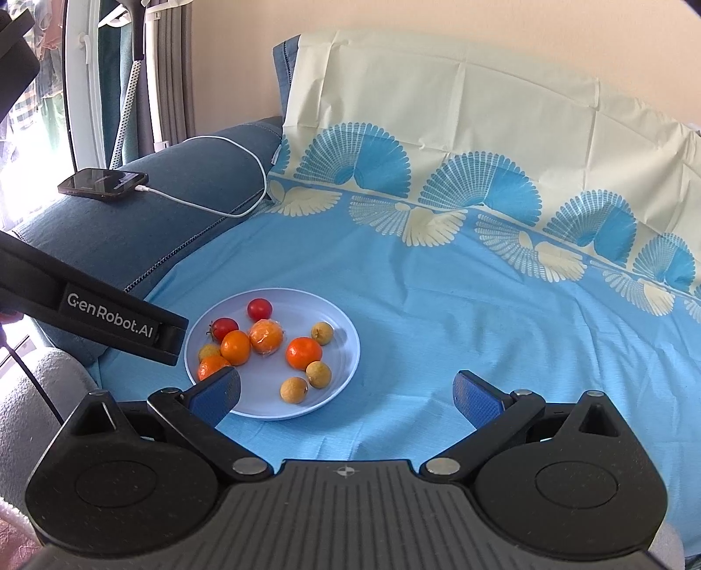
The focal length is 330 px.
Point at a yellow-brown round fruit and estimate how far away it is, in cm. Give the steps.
Location: (293, 390)
Edges: (280, 390), (307, 390)
Apparent span = 307 - 280 = 27 px
Physical span ≈ 2.7 cm
Depth = focal length × physical span / apparent span = 330 × 2.7 / 27 = 33.0 cm
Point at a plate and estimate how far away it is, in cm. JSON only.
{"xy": [295, 309], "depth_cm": 42.2}
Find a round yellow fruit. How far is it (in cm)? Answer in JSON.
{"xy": [322, 331], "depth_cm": 38.1}
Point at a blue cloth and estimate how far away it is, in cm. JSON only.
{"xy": [429, 313], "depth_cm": 44.8}
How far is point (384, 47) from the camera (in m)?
0.574
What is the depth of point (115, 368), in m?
0.323
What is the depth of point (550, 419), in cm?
7.6
